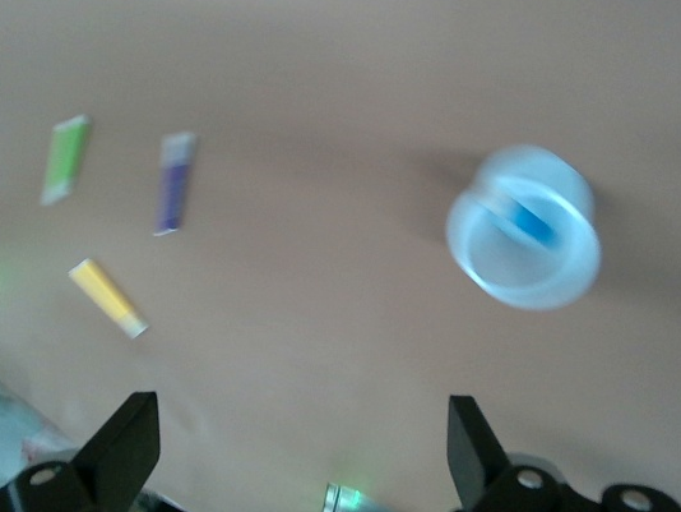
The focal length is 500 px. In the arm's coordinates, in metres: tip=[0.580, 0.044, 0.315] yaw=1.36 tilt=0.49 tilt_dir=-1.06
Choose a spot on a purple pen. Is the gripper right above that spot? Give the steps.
Purple pen: at (177, 146)
Where the gripper would land: (457, 155)
Gap right in the image: about -0.302 m
Gap up in the image: about -0.021 m
Image right, in the arm's axes = (cos(yaw), sin(yaw)) = (cos(1.36), sin(1.36)) = (0.209, 0.978)
Image up, in the arm's axes = (-sin(yaw), cos(yaw)) = (-0.978, 0.209)
Move = gap right * image right + gap up * image up = -0.302 * (0.209, 0.978) + (-0.021) * (-0.978, 0.209) = (-0.043, -0.300) m
Target = tip + move = (0.580, 0.044) + (-0.043, -0.300) = (0.537, -0.256) m
Distance to move = sqrt((-0.043)^2 + (-0.300)^2) = 0.303 m
Lined up (within 0.02 m)? 0.303 >= 0.02, so no
